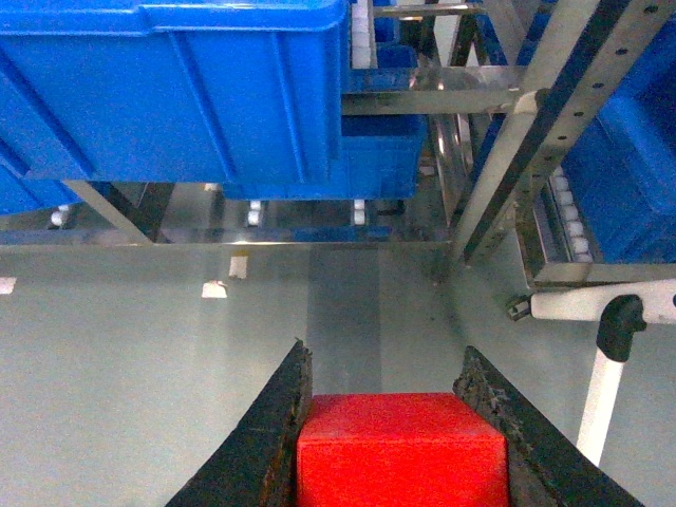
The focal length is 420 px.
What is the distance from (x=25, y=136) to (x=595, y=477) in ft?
1.467

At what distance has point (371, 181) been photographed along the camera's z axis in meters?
0.861

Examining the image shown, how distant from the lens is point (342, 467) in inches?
2.80

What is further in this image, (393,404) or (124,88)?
(124,88)

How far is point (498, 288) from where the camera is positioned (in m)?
1.065

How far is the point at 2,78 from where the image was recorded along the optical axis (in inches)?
11.73

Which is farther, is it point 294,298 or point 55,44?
point 294,298

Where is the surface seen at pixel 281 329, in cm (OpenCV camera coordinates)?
(-16.6, 15.5, 104.4)

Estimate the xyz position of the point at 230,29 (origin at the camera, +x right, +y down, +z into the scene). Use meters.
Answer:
(-0.072, -0.145, 0.257)

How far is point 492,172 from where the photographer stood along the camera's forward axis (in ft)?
2.154

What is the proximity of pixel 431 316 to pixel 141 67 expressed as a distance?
2.852 ft

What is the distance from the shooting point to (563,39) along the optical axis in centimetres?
42.3

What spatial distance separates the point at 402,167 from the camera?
2.720 ft

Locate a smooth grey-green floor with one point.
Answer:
(137, 358)

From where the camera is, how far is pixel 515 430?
71mm

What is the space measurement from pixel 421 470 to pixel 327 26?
263mm

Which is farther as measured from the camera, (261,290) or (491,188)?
(261,290)

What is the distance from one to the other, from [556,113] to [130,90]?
1.715 ft
